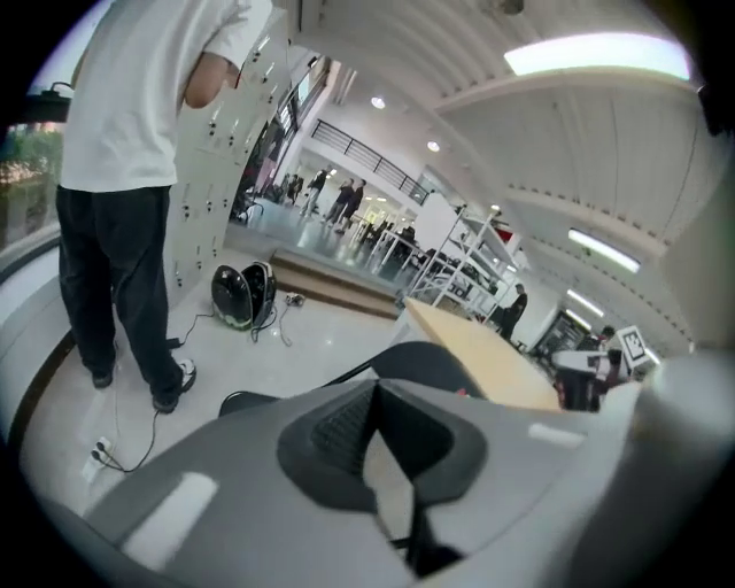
depth of the surface at (331, 324)
Roughly is fine.
around 1.6 m

Seen from the camera, which is farther off, the surface at (351, 333) or the surface at (487, 225)?
the surface at (487, 225)

Taking depth into account, what's the distance between the surface at (224, 233) and the surface at (329, 376)? Roughly is fine.
around 1.6 m

distance camera the surface at (319, 294)
Roughly is fine.
around 1.8 m

closer to camera: the surface at (329, 376) or the surface at (224, 233)?
the surface at (329, 376)

How far is the surface at (291, 360) to the surface at (351, 333)? Roughly is fine.
around 0.7 m

